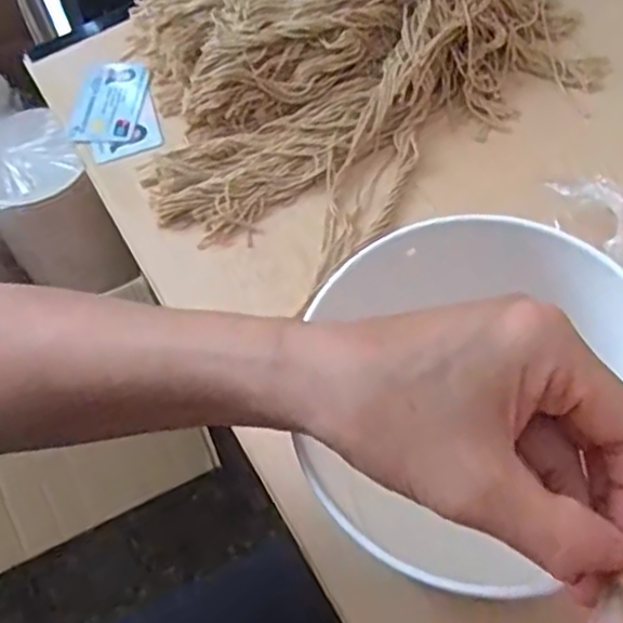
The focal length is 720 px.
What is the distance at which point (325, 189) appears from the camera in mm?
519

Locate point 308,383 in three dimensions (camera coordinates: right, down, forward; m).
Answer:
(-0.001, 0.023, 0.235)

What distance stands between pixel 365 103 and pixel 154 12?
0.709ft

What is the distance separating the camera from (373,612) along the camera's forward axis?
16.24 inches

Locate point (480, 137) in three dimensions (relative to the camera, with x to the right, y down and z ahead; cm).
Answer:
(12.8, -13.1, 53.0)

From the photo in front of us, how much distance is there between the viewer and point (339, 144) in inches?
20.62

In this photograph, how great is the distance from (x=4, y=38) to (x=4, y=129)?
0.171 meters

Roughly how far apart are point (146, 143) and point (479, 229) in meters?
0.330

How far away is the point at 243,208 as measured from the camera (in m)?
0.517

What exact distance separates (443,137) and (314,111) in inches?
3.97

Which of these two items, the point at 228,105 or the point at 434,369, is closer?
the point at 434,369

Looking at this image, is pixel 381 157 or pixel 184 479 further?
pixel 184 479

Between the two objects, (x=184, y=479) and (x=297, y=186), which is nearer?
(x=297, y=186)

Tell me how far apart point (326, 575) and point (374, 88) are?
34.3 centimetres

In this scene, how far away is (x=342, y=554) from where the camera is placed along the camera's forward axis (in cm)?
42.1

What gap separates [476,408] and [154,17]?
52.0 centimetres

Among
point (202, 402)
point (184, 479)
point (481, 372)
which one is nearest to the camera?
point (481, 372)

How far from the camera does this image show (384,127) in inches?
20.89

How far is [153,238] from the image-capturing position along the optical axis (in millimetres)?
528

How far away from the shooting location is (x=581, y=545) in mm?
227

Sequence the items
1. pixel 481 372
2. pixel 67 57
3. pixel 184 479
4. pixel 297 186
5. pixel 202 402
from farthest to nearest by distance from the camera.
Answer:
pixel 184 479 → pixel 67 57 → pixel 297 186 → pixel 202 402 → pixel 481 372

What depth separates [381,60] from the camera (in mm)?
548

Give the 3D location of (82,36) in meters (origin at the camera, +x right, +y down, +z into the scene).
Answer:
(-0.206, -0.249, 0.645)
